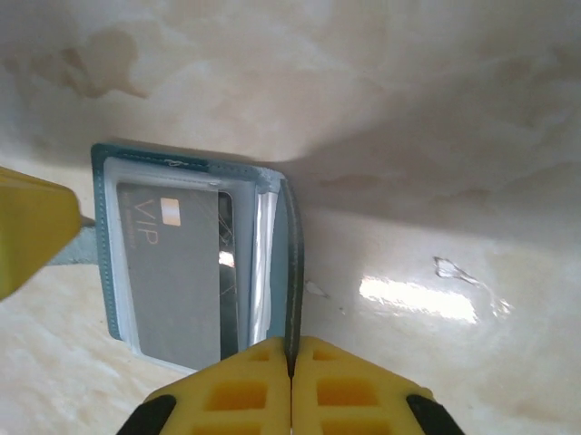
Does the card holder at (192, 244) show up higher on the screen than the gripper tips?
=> Yes
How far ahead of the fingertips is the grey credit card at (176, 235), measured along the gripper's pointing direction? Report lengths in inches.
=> 2.6 in
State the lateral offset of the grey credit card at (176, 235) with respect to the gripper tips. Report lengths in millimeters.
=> Left: 49 mm
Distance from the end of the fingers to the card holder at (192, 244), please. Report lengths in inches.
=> 3.0 in
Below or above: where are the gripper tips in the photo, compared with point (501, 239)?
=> Below
